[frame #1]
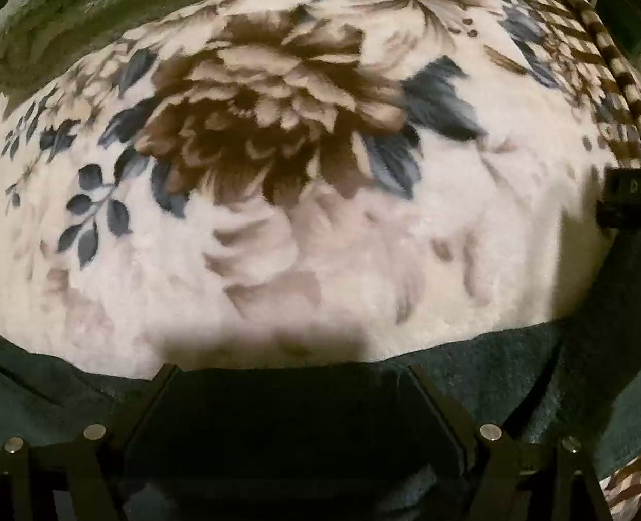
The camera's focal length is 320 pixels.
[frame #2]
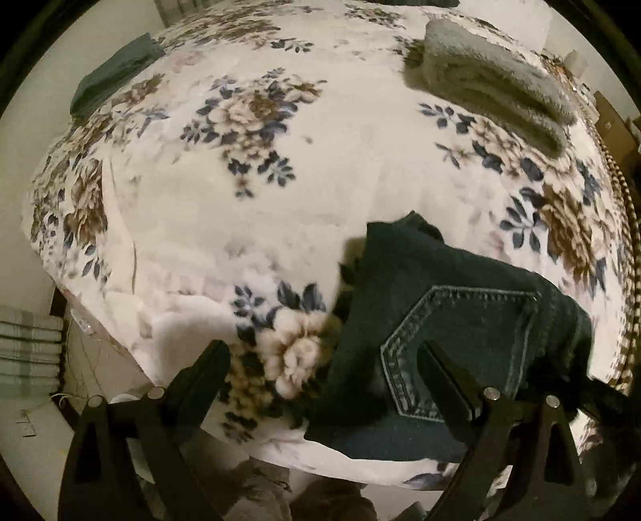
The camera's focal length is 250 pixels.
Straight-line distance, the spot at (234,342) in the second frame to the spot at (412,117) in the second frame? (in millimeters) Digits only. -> 334
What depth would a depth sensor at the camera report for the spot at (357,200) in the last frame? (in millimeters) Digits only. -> 226
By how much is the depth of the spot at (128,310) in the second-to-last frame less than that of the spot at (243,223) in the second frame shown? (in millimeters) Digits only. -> 83
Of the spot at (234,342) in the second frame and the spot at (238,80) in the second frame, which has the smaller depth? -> spot at (234,342) in the second frame
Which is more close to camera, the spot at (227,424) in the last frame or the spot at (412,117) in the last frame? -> spot at (227,424) in the last frame
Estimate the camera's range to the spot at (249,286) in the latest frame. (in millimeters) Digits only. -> 225
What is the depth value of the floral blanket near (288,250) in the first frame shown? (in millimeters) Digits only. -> 145
